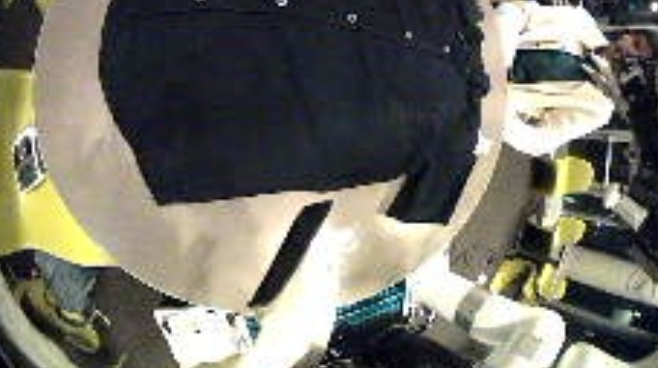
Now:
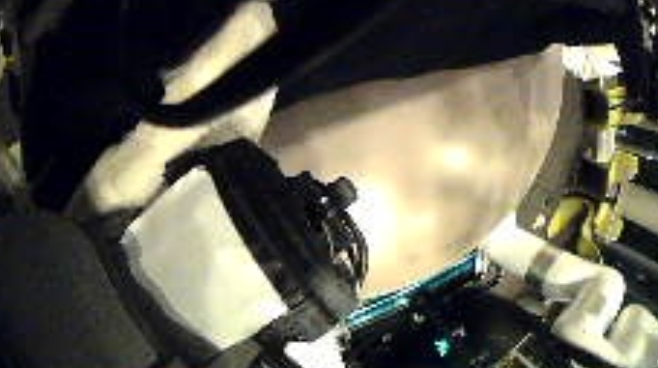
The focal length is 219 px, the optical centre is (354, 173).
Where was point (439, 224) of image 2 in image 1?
[361, 249]
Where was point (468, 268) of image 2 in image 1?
[395, 308]
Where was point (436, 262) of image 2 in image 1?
[357, 290]
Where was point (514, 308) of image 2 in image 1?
[444, 352]
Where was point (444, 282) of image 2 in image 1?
[372, 320]
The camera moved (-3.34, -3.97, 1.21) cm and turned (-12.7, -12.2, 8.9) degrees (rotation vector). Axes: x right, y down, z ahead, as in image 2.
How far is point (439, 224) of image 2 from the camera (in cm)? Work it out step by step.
Match in image 1: (361, 249)
Lens distortion: small
Without the rotation = (361, 249) rotated by (12.7, 12.2, -8.9) degrees = (415, 194)
Parallax in y = 194 - 224 = -30 px
Pixels from centre = 194 - 173 = 21 px
Depth = (focal length * move down - pixels from centre * move ahead) / parallax = (219 * (-3.97) - 21 * 1.21) / (-30) = (-869.43 - 25.41) / (-30) = -894.84 / (-30) = 29.8 cm
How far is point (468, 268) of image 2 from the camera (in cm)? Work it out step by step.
Match in image 1: (395, 308)
Lens distortion: too large to triangulate
Depth by eye: about 44.7 cm
